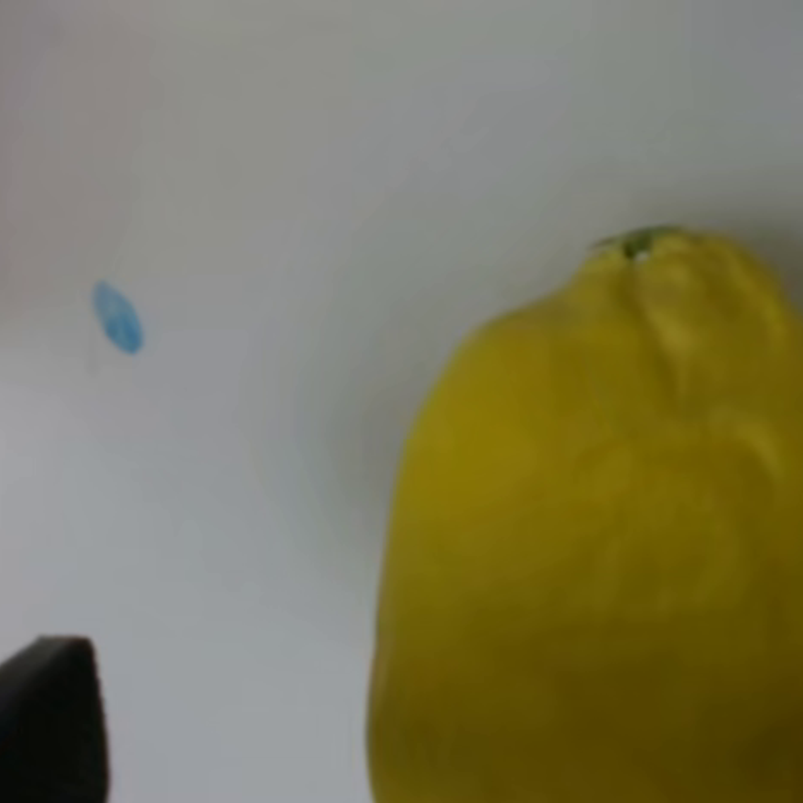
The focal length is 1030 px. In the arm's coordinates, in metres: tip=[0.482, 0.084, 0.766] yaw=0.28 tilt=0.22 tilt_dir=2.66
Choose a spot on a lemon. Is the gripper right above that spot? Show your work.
Lemon: pixel (640, 567)
Spot straight below the gripper: (501, 684)
Offset right in the image ≈ 0.015 m
Offset up in the image ≈ 0.019 m
Image right, in the arm's axes = (cos(yaw), sin(yaw)) = (cos(0.28), sin(0.28)) = (0.961, 0.276)
Image up, in the arm's axes = (-sin(yaw), cos(yaw)) = (-0.276, 0.961)
Move = offset right × image right + offset up × image up = 0.015 × (0.961, 0.276) + 0.019 × (-0.276, 0.961) = (0.009, 0.022) m
Goal = tip + move = (0.482, 0.084) + (0.009, 0.022) = (0.491, 0.106) m
Distance to move = √(0.009² + 0.022²) = 0.024 m
Lined up (within 0.02 m)? 0.024 ≥ 0.02, so no
